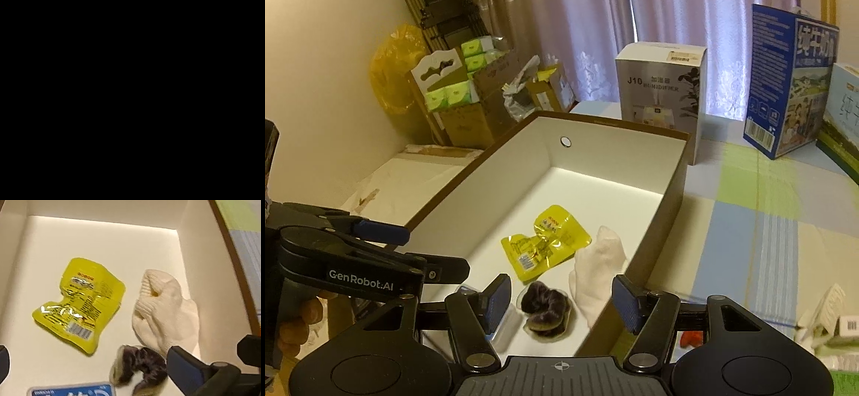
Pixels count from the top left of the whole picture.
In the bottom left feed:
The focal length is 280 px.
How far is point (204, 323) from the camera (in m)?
0.306
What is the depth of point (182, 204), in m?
0.383
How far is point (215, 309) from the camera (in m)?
0.284
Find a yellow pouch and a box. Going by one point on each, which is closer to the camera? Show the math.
Yellow pouch: at (79, 307), depth ≈ 31.6 cm
Box: at (223, 224), depth ≈ 28.2 cm
Depths: 28.2 < 31.6
Closer: box
